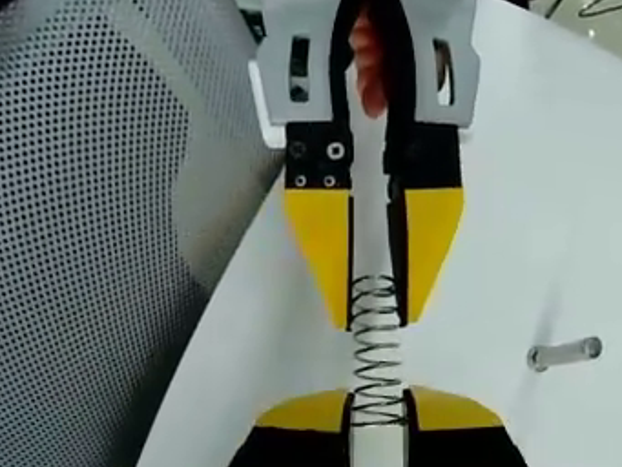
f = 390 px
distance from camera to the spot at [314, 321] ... 0.216 meters
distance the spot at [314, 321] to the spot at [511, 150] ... 0.188 meters
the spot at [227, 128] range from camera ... 0.236 meters
